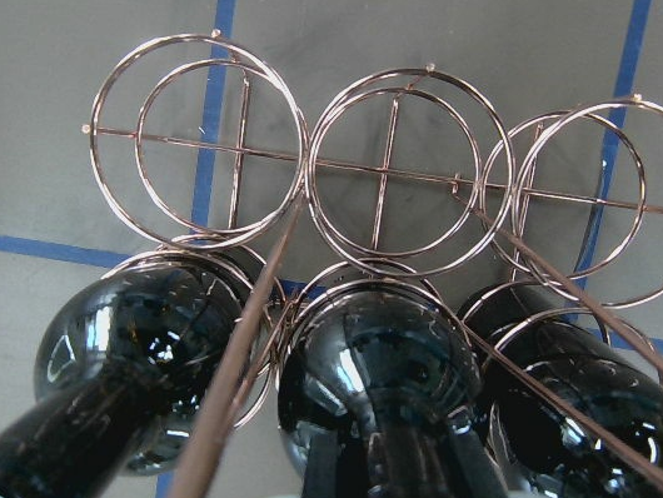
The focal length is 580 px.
In terms of distance to the camera, which is greater: pixel (230, 464) or pixel (646, 8)? pixel (230, 464)
How much greater is the camera distance to pixel (299, 58) than to pixel (578, 372) in millimeters? 118 mm
Going by depth from the camera, is pixel (41, 334) the nearer one relative to pixel (373, 406)? Return a boolean. false
What's the depth to pixel (279, 36) in millimeters? 334 mm
How long would a straight line from pixel (299, 58) to pixel (279, 36) be in millimeters? 16 mm
